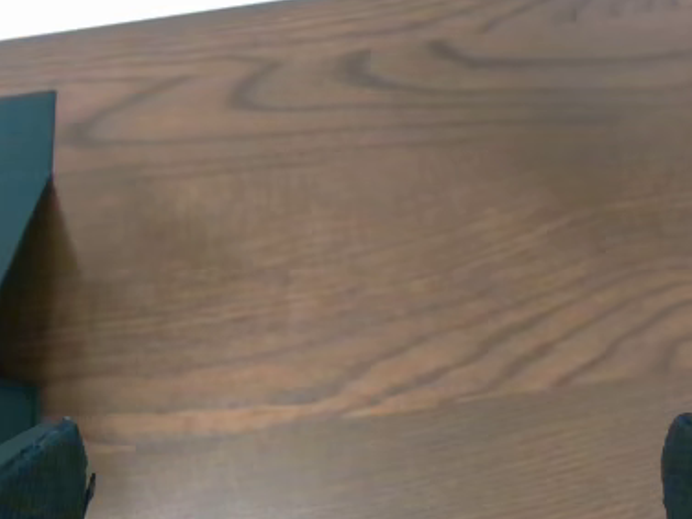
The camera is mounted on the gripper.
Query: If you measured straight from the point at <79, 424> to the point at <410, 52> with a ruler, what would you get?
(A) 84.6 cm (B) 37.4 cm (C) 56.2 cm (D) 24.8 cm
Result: B
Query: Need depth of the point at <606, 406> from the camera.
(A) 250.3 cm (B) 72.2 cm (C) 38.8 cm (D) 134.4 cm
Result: C
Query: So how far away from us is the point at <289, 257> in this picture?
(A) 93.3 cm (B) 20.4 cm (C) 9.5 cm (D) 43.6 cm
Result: D
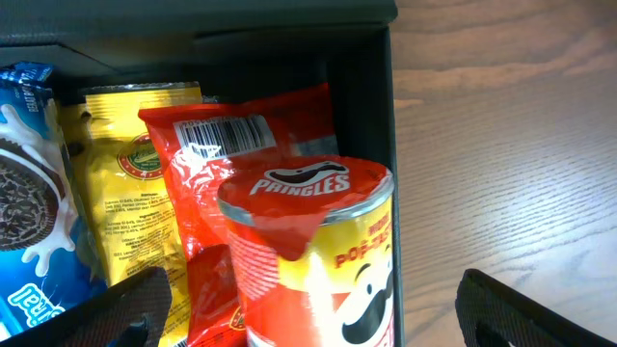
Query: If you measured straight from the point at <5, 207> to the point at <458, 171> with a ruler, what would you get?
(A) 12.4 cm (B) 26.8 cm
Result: B
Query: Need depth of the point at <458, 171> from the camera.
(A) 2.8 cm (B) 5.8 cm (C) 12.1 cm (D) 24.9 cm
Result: D
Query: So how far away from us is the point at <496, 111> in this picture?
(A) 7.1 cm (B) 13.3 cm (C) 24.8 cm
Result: C
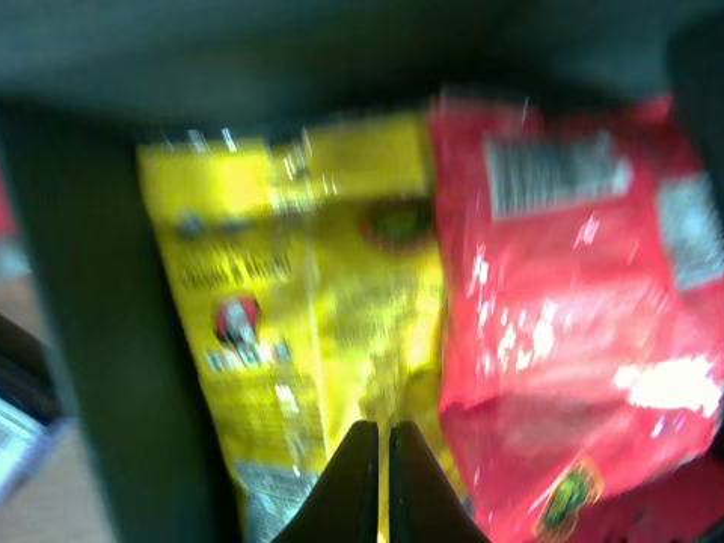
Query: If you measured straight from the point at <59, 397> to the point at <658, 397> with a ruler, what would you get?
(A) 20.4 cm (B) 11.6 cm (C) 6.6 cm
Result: A
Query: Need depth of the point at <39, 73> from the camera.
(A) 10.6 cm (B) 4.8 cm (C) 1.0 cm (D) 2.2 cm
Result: A
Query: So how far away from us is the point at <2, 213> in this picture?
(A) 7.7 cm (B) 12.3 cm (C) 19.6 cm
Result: B
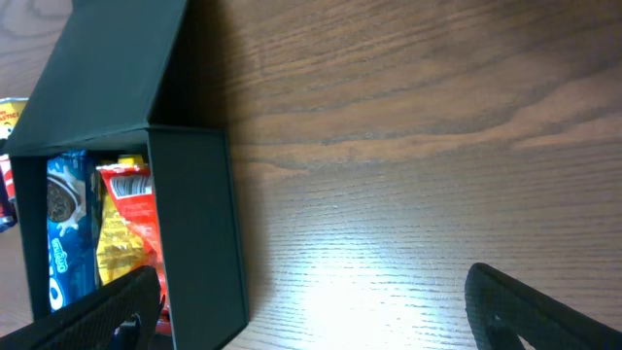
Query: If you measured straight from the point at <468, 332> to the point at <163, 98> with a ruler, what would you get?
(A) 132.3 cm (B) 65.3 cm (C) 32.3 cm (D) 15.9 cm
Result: C
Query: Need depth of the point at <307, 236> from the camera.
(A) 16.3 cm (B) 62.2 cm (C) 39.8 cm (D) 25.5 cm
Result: D
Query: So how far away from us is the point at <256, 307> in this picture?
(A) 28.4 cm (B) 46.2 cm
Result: A
